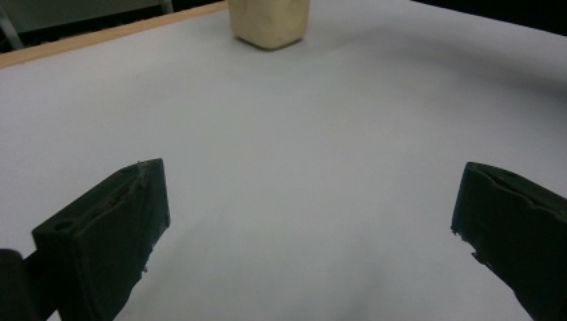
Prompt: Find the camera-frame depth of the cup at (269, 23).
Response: ~337 mm

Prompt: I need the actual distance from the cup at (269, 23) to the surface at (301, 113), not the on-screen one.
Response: ~138 mm

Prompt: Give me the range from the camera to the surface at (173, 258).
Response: ~160 mm

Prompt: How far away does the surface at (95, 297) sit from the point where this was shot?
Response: ~58 mm

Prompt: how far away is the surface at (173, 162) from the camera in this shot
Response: ~214 mm

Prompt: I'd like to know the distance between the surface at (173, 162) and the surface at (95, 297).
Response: ~163 mm

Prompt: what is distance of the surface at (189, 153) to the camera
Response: ~222 mm

